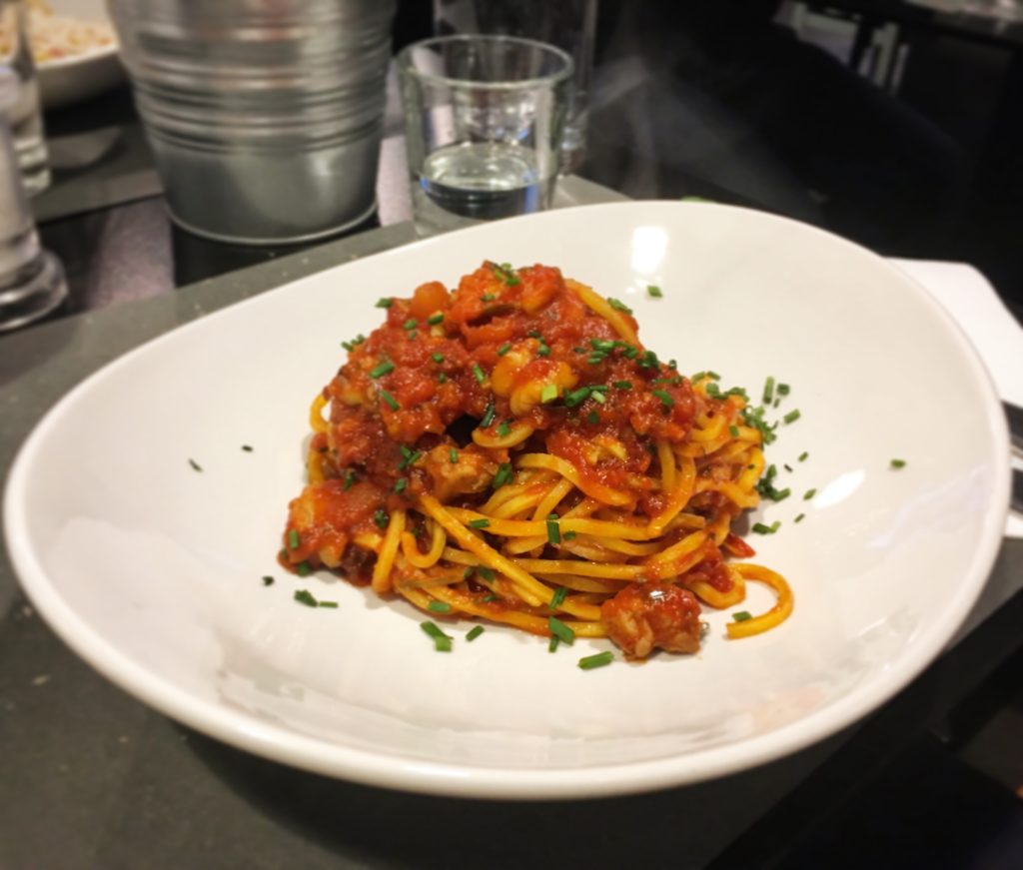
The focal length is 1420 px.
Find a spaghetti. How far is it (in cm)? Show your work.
Location: (530, 467)
Edges: (314, 402), (784, 581)
Apparent size = √((784 − 314)² + (581 − 402)²) = 503 px
True size ≈ 14.1 cm
Distance = focal length × true size / apparent size = 1420 × 14.1 / 503 = 39.8 cm
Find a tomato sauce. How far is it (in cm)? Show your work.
Location: (486, 392)
Edges: (314, 446), (670, 364)
Apparent size = √((670 − 314)² + (446 − 364)²) = 365 px
True size ≈ 10.2 cm
Distance = focal length × true size / apparent size = 1420 × 10.2 / 365 = 39.7 cm
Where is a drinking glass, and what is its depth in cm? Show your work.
Location: (481, 128)
Edges: (457, 228), (502, 38)
Apparent size = √((502 − 457)² + (228 − 38)²) = 195 px
True size ≈ 8.2 cm
Distance = focal length × true size / apparent size = 1420 × 8.2 / 195 = 59.7 cm
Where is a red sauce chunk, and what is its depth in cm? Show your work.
Location: (652, 618)
Edges: (600, 614), (698, 621)
Apparent size = √((698 − 600)² + (621 − 614)²) = 98 px
True size ≈ 2.5 cm
Distance = focal length × true size / apparent size = 1420 × 2.5 / 98 = 36.2 cm
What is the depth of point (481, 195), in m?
0.592
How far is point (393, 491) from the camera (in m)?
0.401
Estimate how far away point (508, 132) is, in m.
0.591
